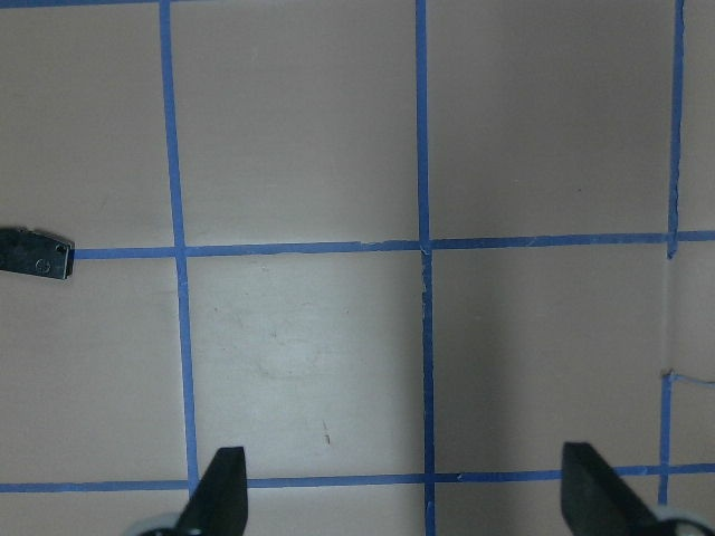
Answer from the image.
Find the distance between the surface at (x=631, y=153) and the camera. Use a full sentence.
From the viewpoint of this photo, the surface at (x=631, y=153) is 50.2 cm away.
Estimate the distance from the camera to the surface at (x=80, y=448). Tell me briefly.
The surface at (x=80, y=448) is at a depth of 52.8 cm.
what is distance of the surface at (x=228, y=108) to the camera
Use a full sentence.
Looking through the camera, the surface at (x=228, y=108) is about 49.6 cm away.
